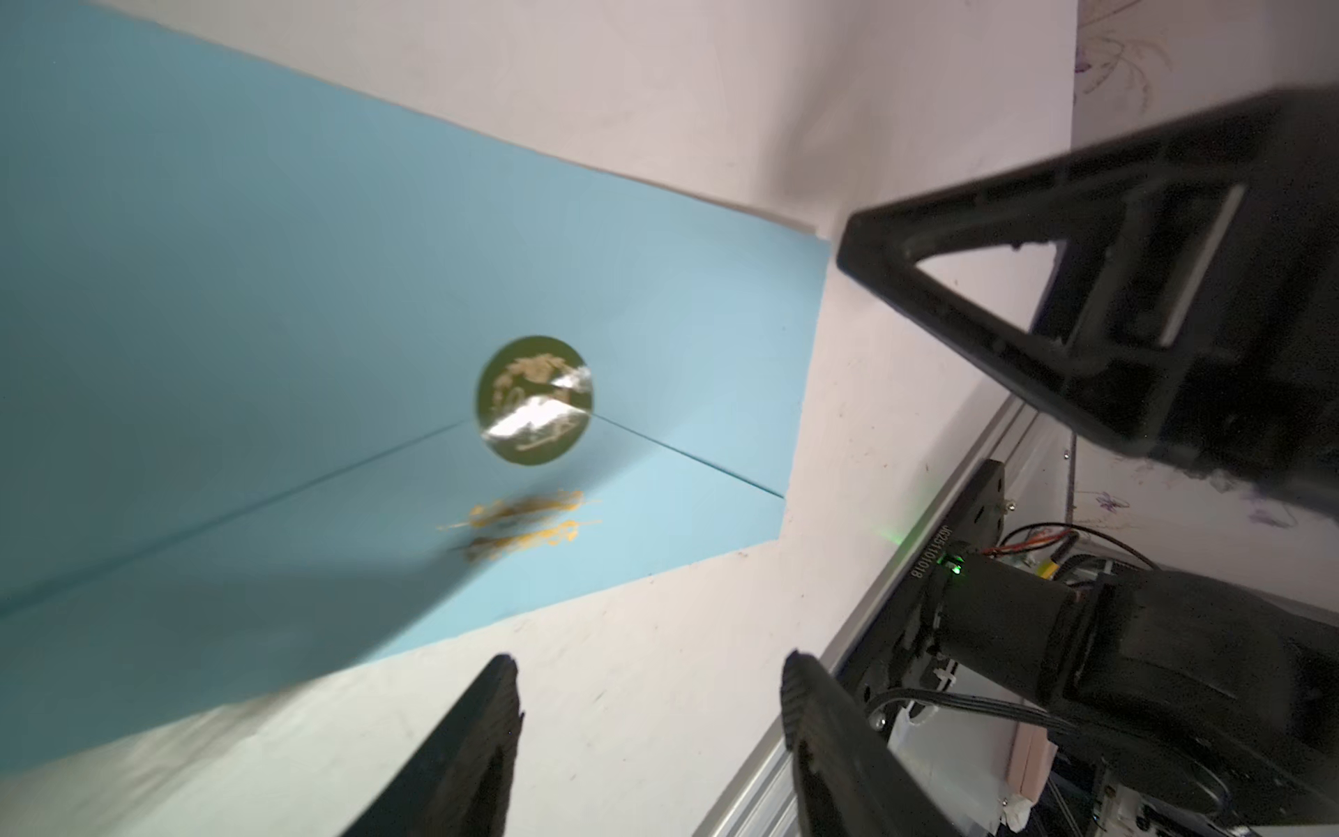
**If the arm was aimed at the round dark green seal at <537, 396> but stopped at the envelope at <281, 257>, on which side of its target did it miss, left or right?**
Left.

**To move the round dark green seal at <537, 396> onto the spot of the envelope at <281, 257> by the shortest path, which way does it go in the image, left or right?**
Left.

